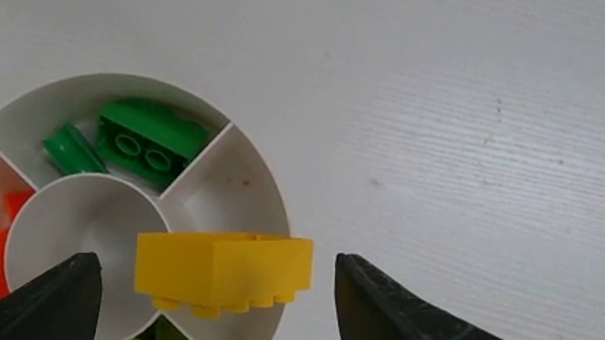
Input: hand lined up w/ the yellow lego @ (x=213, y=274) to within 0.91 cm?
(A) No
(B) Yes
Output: (A)
